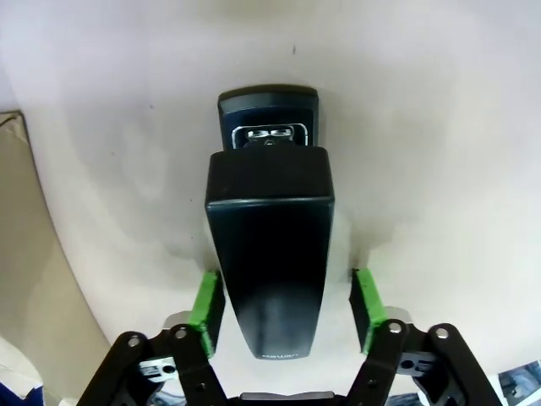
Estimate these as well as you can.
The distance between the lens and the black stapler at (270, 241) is 8.0 cm.
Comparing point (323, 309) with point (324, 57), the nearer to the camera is point (324, 57).
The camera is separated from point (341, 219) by 12.6 cm.
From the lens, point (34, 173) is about 11.0 cm away.
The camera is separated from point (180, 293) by 15.4 cm.
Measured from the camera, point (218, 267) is 14.2 cm away.
